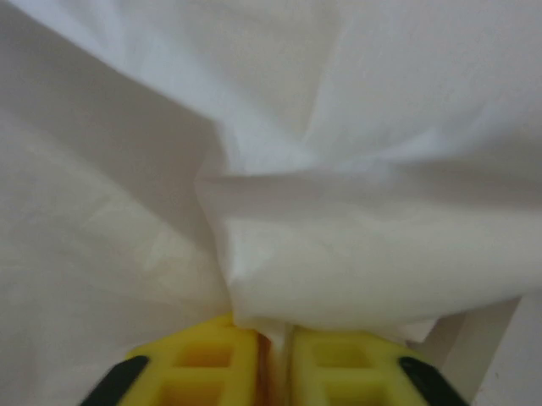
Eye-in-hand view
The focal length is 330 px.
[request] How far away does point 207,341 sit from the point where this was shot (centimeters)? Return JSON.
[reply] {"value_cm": 7.2}
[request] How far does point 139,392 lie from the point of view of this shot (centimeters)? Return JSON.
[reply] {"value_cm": 5.4}
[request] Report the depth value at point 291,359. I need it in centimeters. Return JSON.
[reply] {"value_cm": 6.6}
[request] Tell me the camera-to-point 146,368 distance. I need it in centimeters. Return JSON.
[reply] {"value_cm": 6.1}
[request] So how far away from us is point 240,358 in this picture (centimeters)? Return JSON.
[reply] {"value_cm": 6.5}
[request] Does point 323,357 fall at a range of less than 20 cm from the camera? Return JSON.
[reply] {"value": true}
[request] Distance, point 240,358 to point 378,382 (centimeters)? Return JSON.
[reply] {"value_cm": 2.6}
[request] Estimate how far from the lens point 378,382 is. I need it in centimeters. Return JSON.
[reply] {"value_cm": 5.8}
